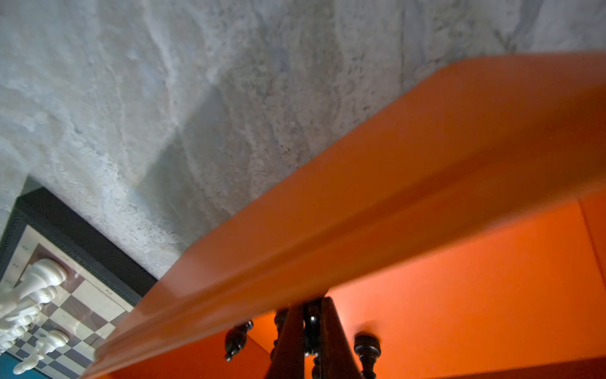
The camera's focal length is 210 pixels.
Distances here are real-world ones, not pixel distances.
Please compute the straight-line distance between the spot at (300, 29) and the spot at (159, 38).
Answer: Best guess: 52 mm.
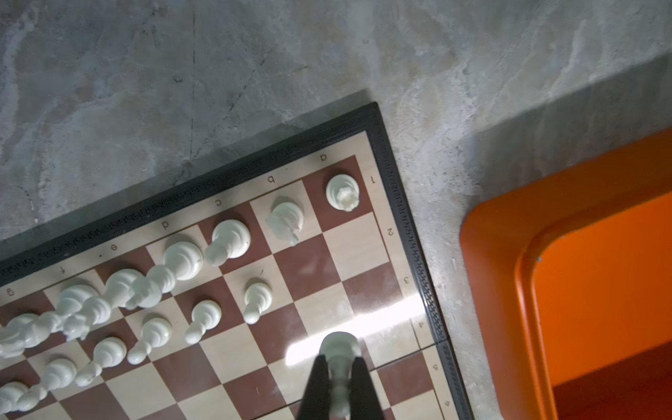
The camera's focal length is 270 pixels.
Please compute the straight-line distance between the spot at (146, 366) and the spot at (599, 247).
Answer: Best guess: 304 mm.
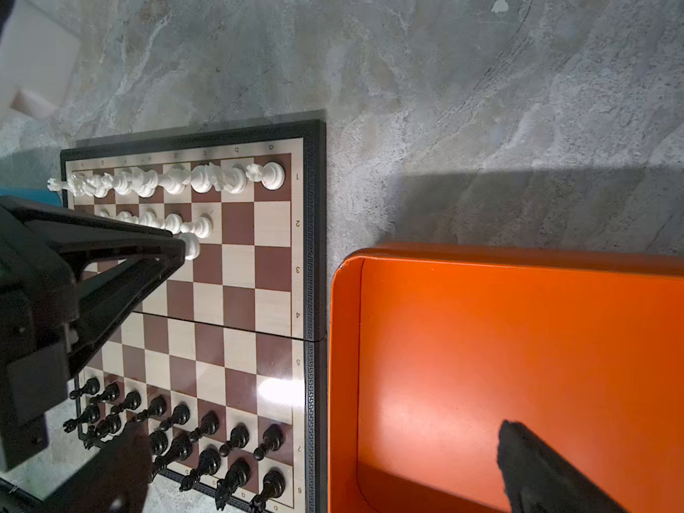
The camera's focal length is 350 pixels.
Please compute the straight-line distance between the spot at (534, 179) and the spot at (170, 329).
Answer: Best guess: 296 mm.
